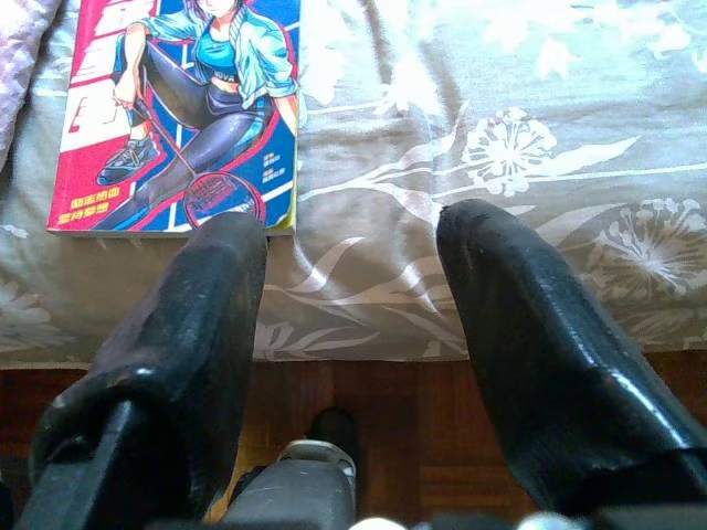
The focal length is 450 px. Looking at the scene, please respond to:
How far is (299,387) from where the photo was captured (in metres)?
0.676

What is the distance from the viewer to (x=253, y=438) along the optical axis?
0.662 metres

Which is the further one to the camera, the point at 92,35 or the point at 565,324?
the point at 92,35

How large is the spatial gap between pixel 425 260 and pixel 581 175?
11.3cm

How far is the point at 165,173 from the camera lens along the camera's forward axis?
27.4 cm

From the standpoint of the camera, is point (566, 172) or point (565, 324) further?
point (566, 172)

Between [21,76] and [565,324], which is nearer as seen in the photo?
[565,324]

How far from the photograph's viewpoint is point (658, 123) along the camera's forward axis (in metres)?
0.287

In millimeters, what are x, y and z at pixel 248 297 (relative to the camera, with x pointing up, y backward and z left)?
(-7, -77, 18)

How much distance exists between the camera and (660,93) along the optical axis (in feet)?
0.957

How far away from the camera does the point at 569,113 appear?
0.950 ft

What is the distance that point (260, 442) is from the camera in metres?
0.661

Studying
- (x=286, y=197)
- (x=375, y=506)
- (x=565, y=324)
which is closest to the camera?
(x=565, y=324)

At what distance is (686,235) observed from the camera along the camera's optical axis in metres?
0.282

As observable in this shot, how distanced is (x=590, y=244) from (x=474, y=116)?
112 millimetres

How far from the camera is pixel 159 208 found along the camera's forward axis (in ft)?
0.883

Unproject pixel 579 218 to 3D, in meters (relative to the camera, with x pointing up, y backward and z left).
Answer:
(0.026, -0.281, -0.146)

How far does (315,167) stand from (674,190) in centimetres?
22.9

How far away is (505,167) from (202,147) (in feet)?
0.631

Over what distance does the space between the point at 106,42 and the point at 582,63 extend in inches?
12.58

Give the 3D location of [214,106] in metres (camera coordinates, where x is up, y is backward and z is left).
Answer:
(0.098, -0.283, 0.086)

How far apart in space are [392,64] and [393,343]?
0.663 feet

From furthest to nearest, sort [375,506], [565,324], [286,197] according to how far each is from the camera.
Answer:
[375,506] > [286,197] > [565,324]
